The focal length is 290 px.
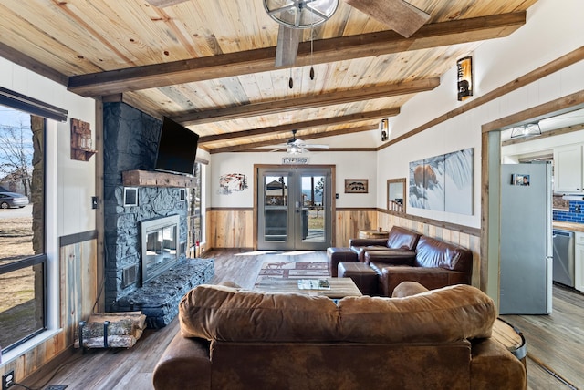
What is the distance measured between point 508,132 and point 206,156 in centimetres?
579

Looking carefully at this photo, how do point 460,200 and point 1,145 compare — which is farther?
point 460,200

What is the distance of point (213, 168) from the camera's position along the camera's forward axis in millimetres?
7094

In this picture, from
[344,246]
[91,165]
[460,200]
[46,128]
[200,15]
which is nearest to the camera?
[200,15]

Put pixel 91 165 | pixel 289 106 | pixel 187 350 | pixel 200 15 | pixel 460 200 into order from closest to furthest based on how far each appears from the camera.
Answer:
pixel 187 350 < pixel 200 15 < pixel 91 165 < pixel 460 200 < pixel 289 106

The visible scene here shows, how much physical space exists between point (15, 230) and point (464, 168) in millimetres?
4377

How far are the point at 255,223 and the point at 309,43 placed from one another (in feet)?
16.7

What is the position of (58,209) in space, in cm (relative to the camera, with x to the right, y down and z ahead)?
(-198, 12, 250)

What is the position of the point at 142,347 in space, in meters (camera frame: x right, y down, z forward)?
(-1.40, 1.44, 2.76)

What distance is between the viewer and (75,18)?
1824mm

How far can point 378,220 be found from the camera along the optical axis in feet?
23.0

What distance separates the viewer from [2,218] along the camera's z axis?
7.06 ft

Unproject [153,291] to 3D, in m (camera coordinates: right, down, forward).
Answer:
(-1.61, 1.12, 3.41)

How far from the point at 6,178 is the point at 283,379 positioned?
2449 millimetres

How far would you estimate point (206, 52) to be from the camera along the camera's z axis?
8.15ft

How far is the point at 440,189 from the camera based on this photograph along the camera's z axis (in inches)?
159

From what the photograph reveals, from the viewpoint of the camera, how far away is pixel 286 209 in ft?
23.3

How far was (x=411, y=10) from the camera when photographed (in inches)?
61.0

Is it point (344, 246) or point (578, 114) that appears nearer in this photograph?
point (578, 114)

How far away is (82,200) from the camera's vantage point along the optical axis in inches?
110

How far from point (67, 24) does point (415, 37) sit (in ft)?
8.55

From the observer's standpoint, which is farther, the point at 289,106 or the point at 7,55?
the point at 289,106

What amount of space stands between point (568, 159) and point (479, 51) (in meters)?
2.65
